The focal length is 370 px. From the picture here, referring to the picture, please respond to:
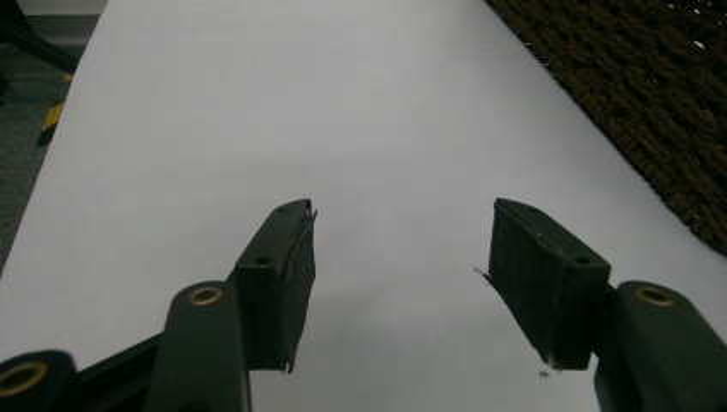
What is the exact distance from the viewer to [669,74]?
16.8 centimetres

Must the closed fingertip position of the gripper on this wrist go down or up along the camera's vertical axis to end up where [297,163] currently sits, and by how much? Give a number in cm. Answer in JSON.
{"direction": "up", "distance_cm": 2.7}

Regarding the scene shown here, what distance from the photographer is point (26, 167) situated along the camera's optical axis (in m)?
0.86

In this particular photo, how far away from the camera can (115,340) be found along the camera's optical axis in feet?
0.40

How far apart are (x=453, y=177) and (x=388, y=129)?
0.142 ft

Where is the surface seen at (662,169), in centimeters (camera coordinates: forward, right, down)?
(17.6, 14.3, -1.8)

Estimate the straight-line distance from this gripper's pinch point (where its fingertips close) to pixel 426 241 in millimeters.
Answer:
45

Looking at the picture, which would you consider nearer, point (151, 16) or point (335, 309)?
point (335, 309)

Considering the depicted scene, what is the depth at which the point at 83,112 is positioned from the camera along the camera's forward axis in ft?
0.61

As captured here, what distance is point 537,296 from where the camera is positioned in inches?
3.13

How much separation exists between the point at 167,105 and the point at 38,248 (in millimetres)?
89

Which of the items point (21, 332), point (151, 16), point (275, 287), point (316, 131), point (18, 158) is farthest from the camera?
point (18, 158)

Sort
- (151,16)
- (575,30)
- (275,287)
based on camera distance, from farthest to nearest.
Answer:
(151,16), (575,30), (275,287)

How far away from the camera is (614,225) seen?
16.8 cm

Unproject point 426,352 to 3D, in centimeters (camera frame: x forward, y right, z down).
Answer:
(12.8, 2.1, 5.0)

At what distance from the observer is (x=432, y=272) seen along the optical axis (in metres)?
0.15

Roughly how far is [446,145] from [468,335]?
0.318ft

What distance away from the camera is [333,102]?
204 millimetres

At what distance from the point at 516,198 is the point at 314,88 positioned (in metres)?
0.12

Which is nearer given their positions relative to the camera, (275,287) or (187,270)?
(275,287)

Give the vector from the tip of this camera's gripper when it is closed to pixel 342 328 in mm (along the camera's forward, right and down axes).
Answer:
(17, -17, 36)

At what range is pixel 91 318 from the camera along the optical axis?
0.414ft

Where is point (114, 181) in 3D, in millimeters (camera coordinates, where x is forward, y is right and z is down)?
(161, -109, -11)

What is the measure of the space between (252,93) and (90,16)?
53.93 inches

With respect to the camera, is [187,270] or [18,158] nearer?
[187,270]

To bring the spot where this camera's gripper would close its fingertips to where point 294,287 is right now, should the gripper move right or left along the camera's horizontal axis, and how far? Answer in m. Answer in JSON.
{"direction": "left", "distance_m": 0.024}

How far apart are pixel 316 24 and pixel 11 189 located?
95.0 centimetres
